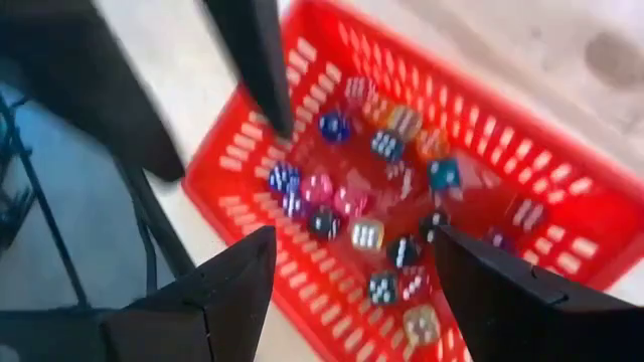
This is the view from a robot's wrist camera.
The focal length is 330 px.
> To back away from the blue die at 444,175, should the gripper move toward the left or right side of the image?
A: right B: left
B: left
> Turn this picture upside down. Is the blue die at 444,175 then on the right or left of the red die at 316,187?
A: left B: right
A: left
